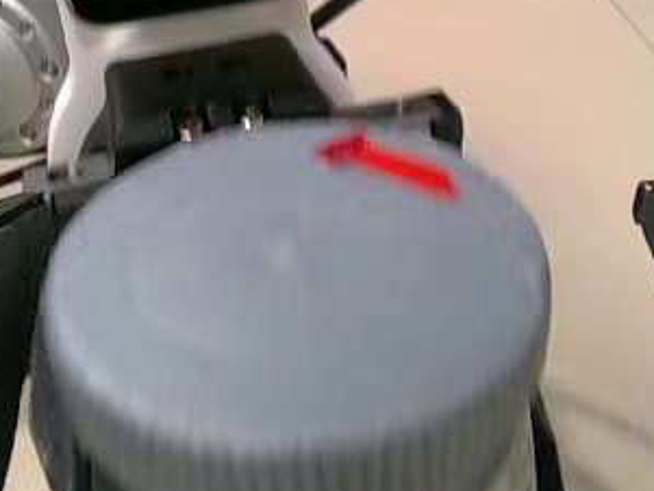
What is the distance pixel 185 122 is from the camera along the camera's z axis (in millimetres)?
142

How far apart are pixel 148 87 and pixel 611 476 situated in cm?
22.8

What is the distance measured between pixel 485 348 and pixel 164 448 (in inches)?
1.06

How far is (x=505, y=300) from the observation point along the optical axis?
7.7 cm

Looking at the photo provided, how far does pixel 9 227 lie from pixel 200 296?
21mm

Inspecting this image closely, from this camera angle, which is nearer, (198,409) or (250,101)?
(198,409)

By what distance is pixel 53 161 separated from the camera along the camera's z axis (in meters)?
0.159

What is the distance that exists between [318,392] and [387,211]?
0.070 feet

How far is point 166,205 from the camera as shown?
3.29 inches

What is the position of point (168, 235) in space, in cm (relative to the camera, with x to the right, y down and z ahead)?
(-1.5, -0.1, 8.0)

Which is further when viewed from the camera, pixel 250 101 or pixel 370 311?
pixel 250 101

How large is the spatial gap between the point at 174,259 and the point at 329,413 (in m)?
0.021

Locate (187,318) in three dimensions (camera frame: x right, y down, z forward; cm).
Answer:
(-1.2, 0.6, 7.3)

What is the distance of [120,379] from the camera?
0.071 meters

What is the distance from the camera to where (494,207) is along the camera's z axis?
0.086 meters

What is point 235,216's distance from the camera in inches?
3.20

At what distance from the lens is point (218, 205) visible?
0.271ft

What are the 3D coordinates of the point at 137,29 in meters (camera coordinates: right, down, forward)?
(-0.034, -0.039, 0.150)

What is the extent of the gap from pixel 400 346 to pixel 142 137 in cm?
7.9

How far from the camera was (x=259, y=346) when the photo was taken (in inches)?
2.76
